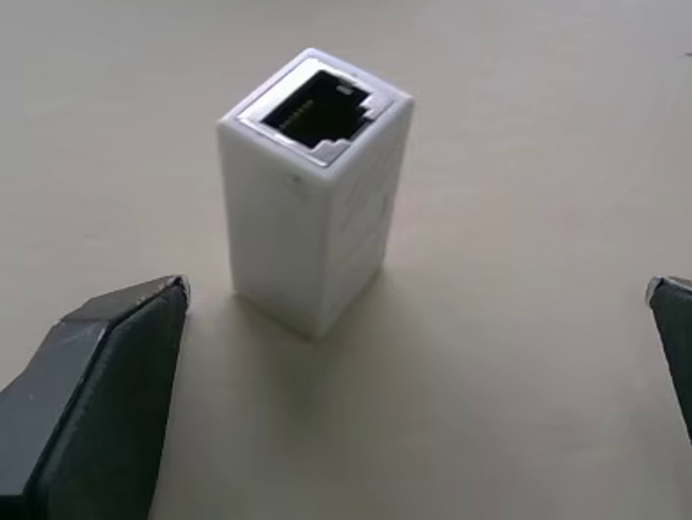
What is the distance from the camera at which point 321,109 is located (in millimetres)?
96

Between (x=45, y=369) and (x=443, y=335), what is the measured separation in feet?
0.20

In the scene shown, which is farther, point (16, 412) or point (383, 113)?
point (383, 113)

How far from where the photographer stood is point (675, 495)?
0.301ft

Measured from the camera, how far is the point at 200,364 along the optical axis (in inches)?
4.28

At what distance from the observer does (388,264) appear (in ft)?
0.40

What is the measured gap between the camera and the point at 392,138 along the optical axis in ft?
0.32

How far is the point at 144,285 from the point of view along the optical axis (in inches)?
3.95

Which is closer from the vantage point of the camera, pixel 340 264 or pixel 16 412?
pixel 16 412

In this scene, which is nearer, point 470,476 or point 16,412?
point 16,412

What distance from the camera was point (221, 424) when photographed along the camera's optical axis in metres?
0.10

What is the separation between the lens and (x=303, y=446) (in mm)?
101

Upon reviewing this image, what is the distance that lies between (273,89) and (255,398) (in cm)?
4.5

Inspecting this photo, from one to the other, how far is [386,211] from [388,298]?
16 mm

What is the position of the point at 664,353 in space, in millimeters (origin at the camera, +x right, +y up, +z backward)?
(47, -14, -102)

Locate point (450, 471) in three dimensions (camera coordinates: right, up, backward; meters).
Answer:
(0.015, -0.030, -0.099)

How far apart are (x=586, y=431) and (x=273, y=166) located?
0.06 m

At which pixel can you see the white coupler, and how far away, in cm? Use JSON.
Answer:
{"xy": [315, 187], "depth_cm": 8.9}
